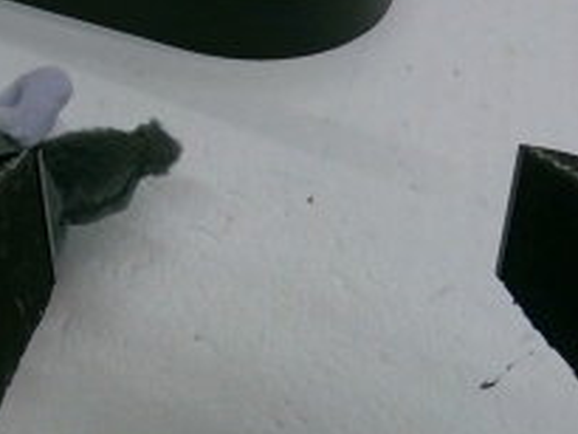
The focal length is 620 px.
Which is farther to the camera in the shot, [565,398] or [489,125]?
[489,125]

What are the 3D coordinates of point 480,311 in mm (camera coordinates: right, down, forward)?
(58, 29, 194)

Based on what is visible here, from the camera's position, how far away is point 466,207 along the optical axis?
220mm

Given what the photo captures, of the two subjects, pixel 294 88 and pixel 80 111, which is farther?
pixel 294 88

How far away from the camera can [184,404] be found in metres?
0.161

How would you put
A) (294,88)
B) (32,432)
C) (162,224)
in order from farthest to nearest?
(294,88), (162,224), (32,432)

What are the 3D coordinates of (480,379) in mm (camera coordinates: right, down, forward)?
(54, 46, 180)

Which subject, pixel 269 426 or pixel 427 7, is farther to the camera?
pixel 427 7

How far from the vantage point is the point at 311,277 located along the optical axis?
0.192 metres

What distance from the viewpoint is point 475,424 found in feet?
0.562

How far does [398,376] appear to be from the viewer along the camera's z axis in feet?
0.579

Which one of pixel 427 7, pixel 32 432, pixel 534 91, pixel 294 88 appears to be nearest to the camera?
pixel 32 432

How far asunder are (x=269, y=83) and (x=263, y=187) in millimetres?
55

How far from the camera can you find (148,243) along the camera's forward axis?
0.625ft

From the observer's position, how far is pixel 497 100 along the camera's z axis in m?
0.260

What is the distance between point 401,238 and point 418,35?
116mm

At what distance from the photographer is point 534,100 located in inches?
10.36

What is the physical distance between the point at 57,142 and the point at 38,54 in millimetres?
94

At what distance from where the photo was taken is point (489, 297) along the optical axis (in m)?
0.198

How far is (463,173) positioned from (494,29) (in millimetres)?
98

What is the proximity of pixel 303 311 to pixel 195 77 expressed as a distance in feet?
0.359

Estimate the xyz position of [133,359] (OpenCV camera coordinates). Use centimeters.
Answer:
(-4.3, 3.9, 16.6)

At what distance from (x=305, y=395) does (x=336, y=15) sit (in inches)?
6.10
